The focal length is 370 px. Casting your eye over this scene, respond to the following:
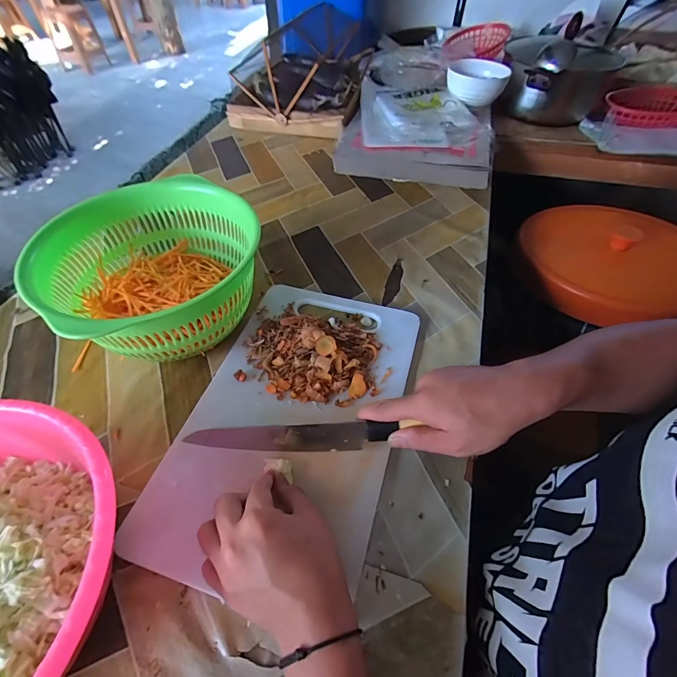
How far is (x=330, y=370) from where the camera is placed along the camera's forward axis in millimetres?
384

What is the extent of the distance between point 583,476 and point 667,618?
0.410 feet

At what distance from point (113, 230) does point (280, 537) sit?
39.6 cm

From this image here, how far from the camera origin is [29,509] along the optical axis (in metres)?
0.269

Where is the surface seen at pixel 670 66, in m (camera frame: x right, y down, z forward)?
(0.765, -0.627, 0.845)

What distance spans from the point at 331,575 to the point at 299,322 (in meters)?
0.262

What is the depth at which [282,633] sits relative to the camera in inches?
8.87

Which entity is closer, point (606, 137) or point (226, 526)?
point (226, 526)

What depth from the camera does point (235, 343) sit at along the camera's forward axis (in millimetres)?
430

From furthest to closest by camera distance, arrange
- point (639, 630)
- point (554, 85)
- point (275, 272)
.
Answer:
point (554, 85) > point (275, 272) > point (639, 630)

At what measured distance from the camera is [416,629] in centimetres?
26.8

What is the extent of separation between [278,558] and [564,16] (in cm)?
124.4

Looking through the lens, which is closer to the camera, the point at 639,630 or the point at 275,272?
the point at 639,630

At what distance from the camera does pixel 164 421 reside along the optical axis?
37.5 centimetres

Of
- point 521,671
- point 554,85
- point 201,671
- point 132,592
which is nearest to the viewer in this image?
point 521,671

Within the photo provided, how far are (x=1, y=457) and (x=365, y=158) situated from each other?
0.656m

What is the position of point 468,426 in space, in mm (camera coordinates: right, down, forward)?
(96, 65, 271)

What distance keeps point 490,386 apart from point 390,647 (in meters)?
0.201

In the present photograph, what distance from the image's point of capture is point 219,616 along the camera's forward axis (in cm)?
27.3

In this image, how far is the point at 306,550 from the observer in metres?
0.240

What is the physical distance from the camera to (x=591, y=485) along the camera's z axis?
0.850 feet

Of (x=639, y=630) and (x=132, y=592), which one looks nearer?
(x=639, y=630)

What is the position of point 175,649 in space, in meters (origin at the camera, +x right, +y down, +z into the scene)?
(-0.116, 0.221, 0.260)
